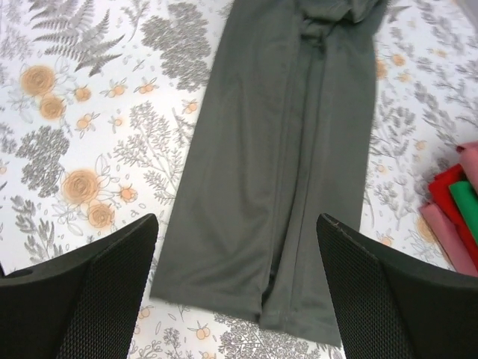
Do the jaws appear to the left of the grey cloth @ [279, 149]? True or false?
True

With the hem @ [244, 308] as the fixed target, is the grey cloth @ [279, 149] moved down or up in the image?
down

